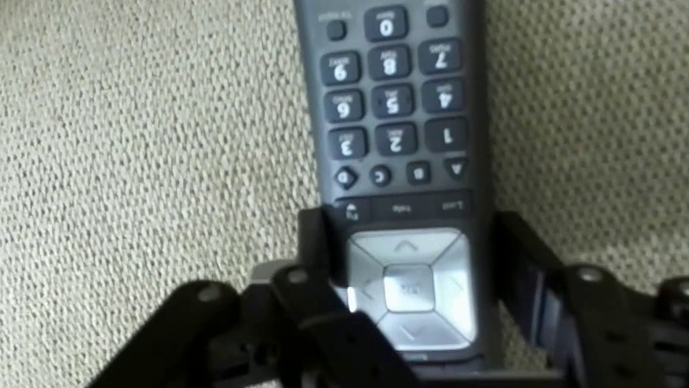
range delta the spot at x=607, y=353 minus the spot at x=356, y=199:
-57 mm
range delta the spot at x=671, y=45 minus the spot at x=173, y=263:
-31 mm
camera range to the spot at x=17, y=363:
213 mm
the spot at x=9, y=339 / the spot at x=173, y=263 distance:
75 mm
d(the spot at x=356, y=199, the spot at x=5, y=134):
142 mm
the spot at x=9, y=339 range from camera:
210 mm
